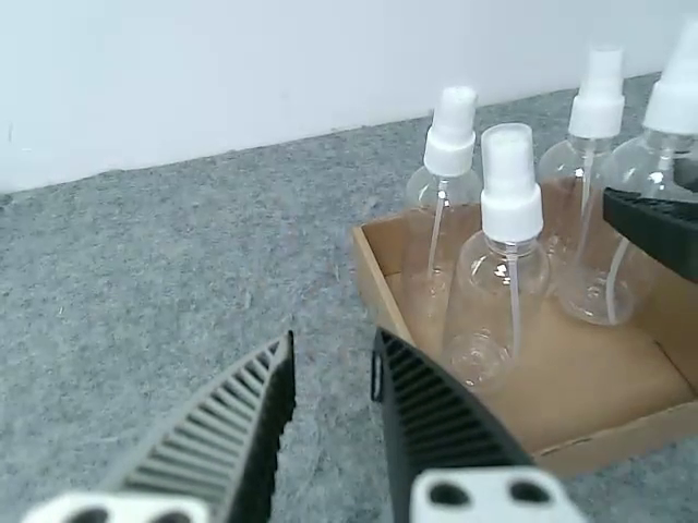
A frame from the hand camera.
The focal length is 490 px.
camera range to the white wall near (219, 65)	48.6 centimeters
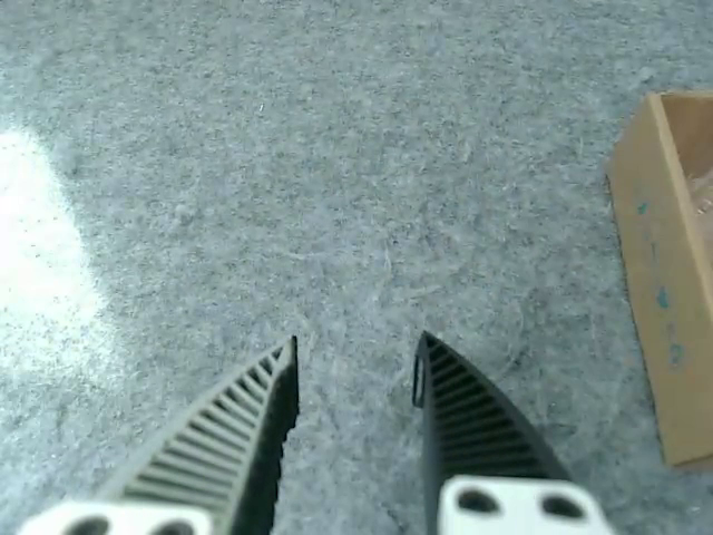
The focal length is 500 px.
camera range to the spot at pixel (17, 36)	31.4 centimeters
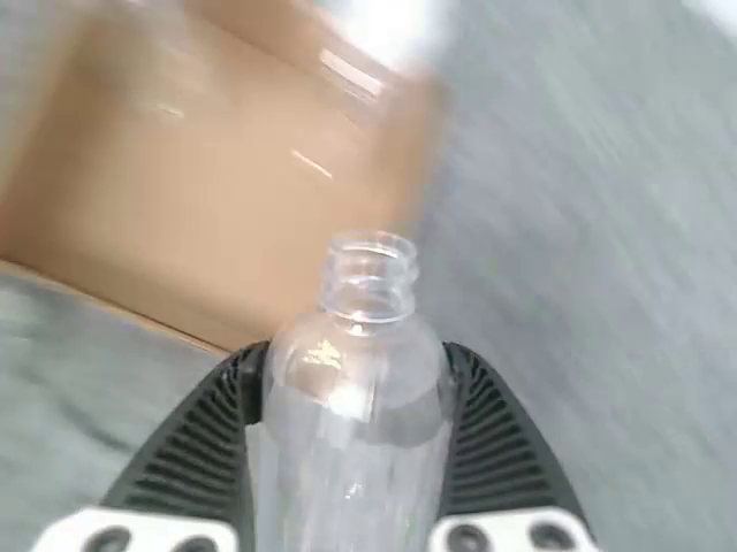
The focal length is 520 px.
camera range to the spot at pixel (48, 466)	23.1 centimeters
